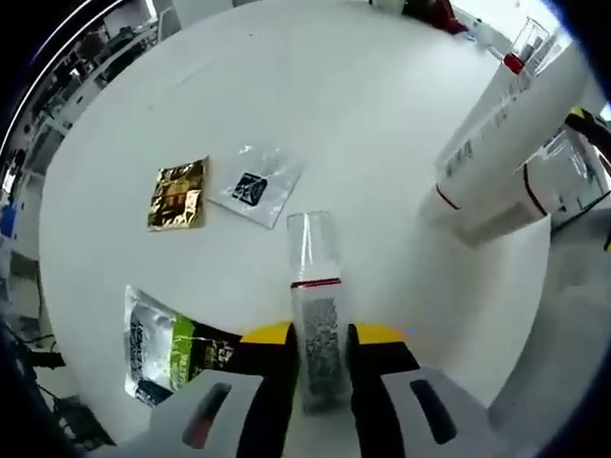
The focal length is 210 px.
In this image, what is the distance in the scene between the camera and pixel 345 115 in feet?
0.579

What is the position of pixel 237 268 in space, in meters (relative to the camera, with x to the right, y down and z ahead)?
(-0.047, 0.027, 0.136)

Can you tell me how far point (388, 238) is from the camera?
0.458 feet

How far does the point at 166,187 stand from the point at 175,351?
0.467ft

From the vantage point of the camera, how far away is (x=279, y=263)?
0.449 feet

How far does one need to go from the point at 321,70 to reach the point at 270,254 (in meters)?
0.231

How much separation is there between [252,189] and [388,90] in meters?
0.197

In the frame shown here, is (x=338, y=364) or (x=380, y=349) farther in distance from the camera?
(x=338, y=364)

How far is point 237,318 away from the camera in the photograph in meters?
0.126

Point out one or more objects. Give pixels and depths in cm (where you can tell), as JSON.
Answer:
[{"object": "small clear bottle", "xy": [316, 319]}, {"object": "white table", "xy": [365, 122], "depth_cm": 17.3}, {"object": "clear sachet", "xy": [254, 183]}, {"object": "green-black sachet", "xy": [170, 348], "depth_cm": 11.6}, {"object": "gold sachet", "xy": [179, 193], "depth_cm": 15.6}]

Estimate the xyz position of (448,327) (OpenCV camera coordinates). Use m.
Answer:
(0.109, 0.075, 0.116)

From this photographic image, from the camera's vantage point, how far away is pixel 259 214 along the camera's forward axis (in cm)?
14.7

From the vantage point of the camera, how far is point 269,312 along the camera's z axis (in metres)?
0.127

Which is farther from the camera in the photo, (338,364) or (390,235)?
(390,235)

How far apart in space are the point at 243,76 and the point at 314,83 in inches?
3.87

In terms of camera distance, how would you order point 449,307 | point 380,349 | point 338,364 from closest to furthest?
point 380,349
point 338,364
point 449,307

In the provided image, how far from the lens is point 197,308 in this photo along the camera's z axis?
0.128 m

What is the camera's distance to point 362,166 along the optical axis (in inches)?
6.20
